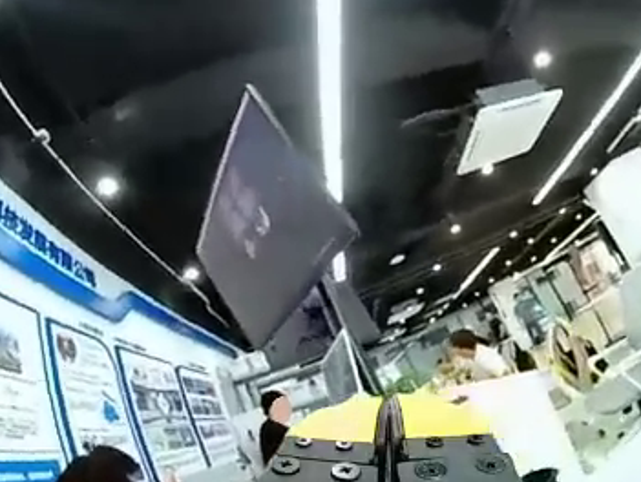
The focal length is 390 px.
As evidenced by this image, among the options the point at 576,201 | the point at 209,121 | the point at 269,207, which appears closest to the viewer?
the point at 269,207

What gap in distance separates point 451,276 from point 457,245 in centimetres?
44.7

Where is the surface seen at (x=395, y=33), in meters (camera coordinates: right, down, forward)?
(0.475, -1.442, 2.361)

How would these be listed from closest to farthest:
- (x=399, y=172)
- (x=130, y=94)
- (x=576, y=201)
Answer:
(x=130, y=94) < (x=399, y=172) < (x=576, y=201)

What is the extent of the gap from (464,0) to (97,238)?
334.8 centimetres

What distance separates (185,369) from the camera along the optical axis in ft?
11.753

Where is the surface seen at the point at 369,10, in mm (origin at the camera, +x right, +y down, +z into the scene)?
(266, -1493, 2156)

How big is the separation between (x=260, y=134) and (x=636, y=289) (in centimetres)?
211.9

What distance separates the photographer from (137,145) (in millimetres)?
2501

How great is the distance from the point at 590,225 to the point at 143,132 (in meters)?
5.953

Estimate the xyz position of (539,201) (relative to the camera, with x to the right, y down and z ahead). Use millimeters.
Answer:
(3174, -563, 4941)

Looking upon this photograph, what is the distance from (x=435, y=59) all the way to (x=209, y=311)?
4.006 meters

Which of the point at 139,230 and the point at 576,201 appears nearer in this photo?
the point at 139,230

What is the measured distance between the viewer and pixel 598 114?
3534mm

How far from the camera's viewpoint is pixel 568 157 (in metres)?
4.279

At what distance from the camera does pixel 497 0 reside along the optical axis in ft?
7.261

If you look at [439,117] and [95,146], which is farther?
[439,117]

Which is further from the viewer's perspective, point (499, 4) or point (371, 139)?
point (371, 139)

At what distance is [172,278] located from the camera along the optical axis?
13.144ft

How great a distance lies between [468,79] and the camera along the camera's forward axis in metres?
2.886

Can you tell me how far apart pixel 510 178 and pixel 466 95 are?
72.12 inches

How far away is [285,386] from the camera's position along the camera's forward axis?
4869 mm

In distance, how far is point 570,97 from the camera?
3330 millimetres
